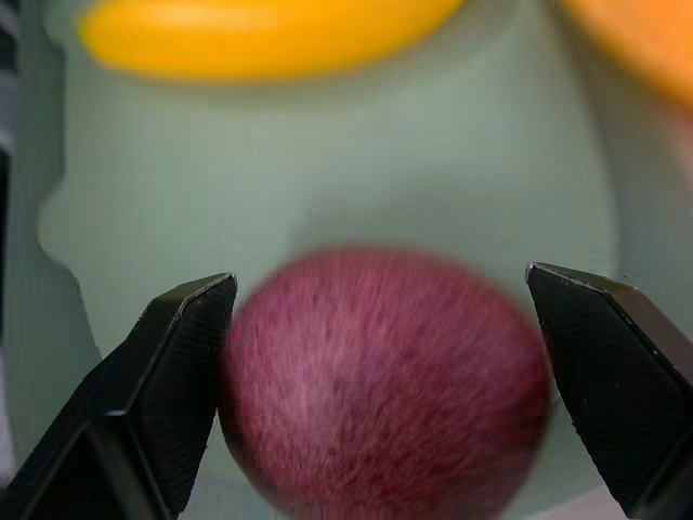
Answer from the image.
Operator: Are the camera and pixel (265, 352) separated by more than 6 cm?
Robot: Yes
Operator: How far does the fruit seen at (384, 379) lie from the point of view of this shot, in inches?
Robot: About 2.8 in
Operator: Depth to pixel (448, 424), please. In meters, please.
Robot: About 0.069 m
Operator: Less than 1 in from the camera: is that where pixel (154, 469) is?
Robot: No
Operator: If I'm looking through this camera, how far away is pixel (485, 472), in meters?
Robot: About 0.069 m
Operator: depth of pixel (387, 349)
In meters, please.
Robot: About 0.072 m
